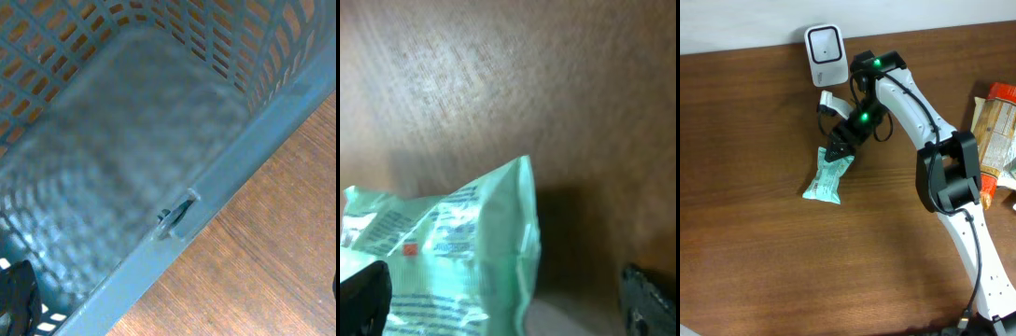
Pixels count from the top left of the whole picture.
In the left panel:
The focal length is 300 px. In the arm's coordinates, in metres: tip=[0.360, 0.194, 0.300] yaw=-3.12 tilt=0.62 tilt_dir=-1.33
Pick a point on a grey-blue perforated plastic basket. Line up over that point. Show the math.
Grey-blue perforated plastic basket: pixel (262, 121)
Going straight down, the gripper lands at: (222, 229)
Error right in the image ≈ 0.028 m
Error up in the image ≈ 0.062 m
Image right, in the arm's axes = (cos(yaw), sin(yaw)) = (cos(-3.12), sin(-3.12)) = (-1.000, -0.022)
Image up, in the arm's axes = (-sin(yaw), cos(yaw)) = (0.022, -1.000)
Move = error right * image right + error up * image up = 0.028 * (-1.000, -0.022) + 0.062 * (0.022, -1.000) = (-0.027, -0.063) m
New position = tip + move = (0.360, 0.194) + (-0.027, -0.063) = (0.333, 0.131) m
Length of the move = sqrt((-0.027)^2 + (-0.063)^2) = 0.069 m
Lined up before the move (within 0.02 m)? 0.069 >= 0.02, so no
